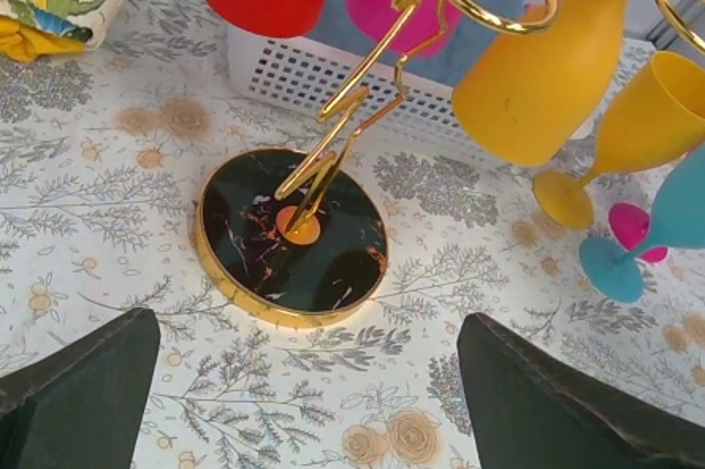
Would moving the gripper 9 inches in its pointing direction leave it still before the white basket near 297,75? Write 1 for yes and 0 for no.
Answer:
1
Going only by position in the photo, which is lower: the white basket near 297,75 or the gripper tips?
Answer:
In the photo, the gripper tips appear lower than the white basket near 297,75.
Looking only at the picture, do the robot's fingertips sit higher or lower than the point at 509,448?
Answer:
The robot's fingertips are higher in the picture.
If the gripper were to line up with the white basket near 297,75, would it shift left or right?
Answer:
Confirmed: left.
